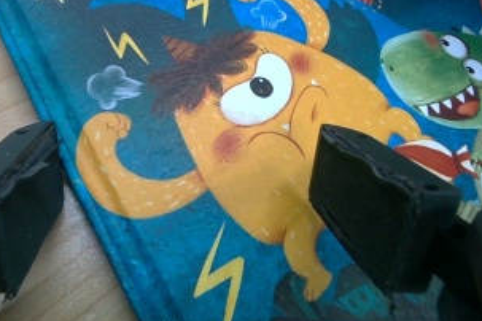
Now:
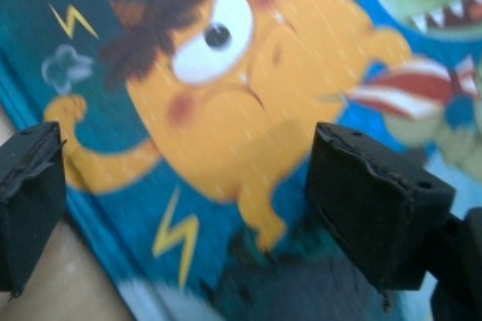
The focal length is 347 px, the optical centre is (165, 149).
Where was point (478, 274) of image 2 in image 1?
on the gripper
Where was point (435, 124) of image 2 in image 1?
out of view
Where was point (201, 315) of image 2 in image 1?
out of view
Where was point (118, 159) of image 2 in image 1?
[161, 186]
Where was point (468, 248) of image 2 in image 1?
on the gripper
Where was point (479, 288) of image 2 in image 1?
on the gripper
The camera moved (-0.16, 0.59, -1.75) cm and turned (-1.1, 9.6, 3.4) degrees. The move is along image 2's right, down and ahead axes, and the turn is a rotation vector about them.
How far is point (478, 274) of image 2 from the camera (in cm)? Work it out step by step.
In image 1: it moves with the camera, so can't triangulate
Depth by eye ≈ 5.5 cm
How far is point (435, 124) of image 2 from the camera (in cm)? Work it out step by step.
In image 1: out of view, so can't triangulate
Depth by eye ≈ 12.1 cm
